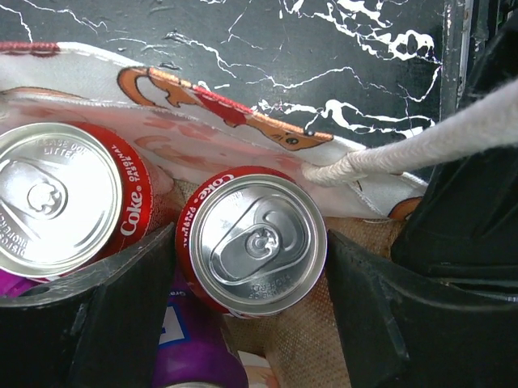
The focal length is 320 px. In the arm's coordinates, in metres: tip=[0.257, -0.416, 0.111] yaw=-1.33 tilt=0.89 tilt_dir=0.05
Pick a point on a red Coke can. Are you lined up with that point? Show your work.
Red Coke can: at (260, 242)
Spot straight below the gripper: (249, 236)
Error right in the image ≈ -0.003 m
Error up in the image ≈ 0.002 m
Image right, in the arm's axes = (cos(yaw), sin(yaw)) = (cos(-1.33), sin(-1.33)) = (0.238, -0.971)
Image up, in the arm's axes = (-sin(yaw), cos(yaw)) = (0.971, 0.238)
Move = error right × image right + error up × image up = -0.003 × (0.238, -0.971) + 0.002 × (0.971, 0.238) = (0.001, 0.003) m
New position = tip + move = (0.257, -0.416) + (0.001, 0.003) = (0.258, -0.413) m
Distance to move = √(0.001² + 0.003²) = 0.003 m
Lined up (within 0.02 m)? 0.003 < 0.02, so yes
